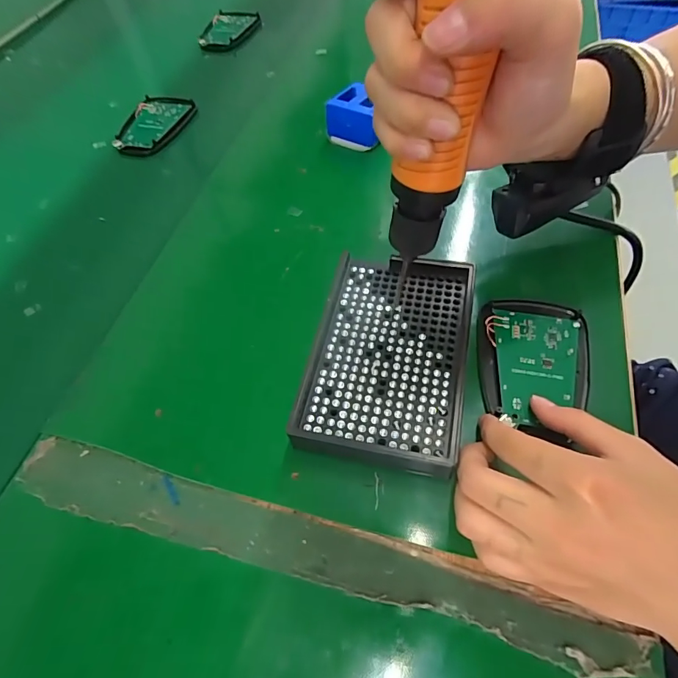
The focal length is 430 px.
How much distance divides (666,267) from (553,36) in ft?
4.980

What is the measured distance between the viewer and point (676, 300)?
1349mm

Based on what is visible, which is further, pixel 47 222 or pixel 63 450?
pixel 47 222

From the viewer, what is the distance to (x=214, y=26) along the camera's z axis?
0.560 meters

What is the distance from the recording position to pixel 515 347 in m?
0.263

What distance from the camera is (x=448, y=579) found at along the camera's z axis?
0.205 m

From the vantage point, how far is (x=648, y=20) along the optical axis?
52.89 inches

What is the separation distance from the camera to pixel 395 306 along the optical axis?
0.280 meters

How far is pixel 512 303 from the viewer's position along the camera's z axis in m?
0.286

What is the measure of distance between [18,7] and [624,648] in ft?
3.891

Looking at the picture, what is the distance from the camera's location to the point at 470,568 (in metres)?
0.209

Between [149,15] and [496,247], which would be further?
[149,15]

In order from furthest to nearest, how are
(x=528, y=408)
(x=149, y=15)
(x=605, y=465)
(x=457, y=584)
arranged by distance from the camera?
1. (x=149, y=15)
2. (x=528, y=408)
3. (x=457, y=584)
4. (x=605, y=465)

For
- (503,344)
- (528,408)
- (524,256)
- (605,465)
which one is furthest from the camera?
(524,256)

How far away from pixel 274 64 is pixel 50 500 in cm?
51.9

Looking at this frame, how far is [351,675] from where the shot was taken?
0.188 meters

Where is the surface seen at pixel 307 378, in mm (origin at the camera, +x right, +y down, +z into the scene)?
(-19, 23, 255)

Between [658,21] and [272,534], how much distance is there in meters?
1.878

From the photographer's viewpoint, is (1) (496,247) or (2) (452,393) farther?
(1) (496,247)

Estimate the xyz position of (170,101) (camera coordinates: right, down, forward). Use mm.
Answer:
(-184, -259, 469)

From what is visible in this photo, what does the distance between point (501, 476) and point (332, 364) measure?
11.1cm

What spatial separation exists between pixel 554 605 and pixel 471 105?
0.728ft

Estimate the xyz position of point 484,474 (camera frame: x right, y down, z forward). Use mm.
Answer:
(67, 63, 198)
